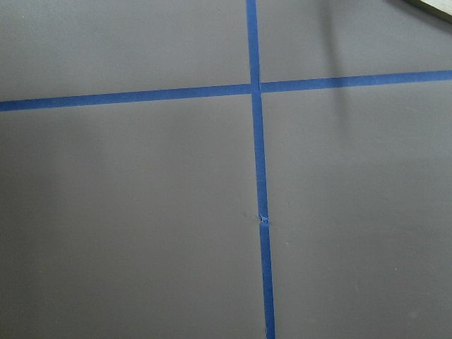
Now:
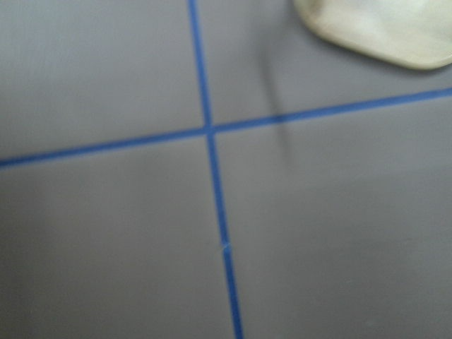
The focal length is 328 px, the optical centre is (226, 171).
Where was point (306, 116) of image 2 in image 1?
[369, 82]
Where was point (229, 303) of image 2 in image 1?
[260, 282]
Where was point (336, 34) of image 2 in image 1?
out of view
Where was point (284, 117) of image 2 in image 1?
[343, 81]
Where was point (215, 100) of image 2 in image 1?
[267, 53]
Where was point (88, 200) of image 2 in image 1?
[111, 155]
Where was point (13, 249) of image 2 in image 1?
[20, 203]
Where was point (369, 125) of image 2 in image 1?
[437, 99]
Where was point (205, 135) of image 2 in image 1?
[251, 93]
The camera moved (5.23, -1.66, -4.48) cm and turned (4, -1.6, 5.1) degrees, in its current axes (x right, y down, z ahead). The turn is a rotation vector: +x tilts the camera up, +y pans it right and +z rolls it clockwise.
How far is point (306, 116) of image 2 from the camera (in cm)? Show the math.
In image 1: (369, 82)
Lens distortion: small
Without the rotation = (369, 82) rotated by (-4, 1.6, -5.1) degrees = (370, 93)
Disparity in x = 370 - 306 = 64 px
Pixels from centre = 370 - 226 = 144 px
Depth = (focal length × move right - pixels from centre × move ahead) / disparity = (328 × 5.23 - 144 × (-4.48)) / 64 = (1715.44 - (-645.12)) / 64 = 2360.56 / 64 = 36.9 cm
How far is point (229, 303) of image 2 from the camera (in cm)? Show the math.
In image 1: (260, 282)
Lens distortion: small
Without the rotation = (260, 282) rotated by (-4, 1.6, -5.1) degrees = (281, 305)
Disparity in x = 281 - 229 = 52 px
Pixels from centre = 281 - 226 = 55 px
Depth = (focal length × move right - pixels from centre × move ahead) / disparity = (328 × 5.23 - 55 × (-4.48)) / 52 = (1715.44 - (-246.4)) / 52 = 1961.84 / 52 = 37.7 cm
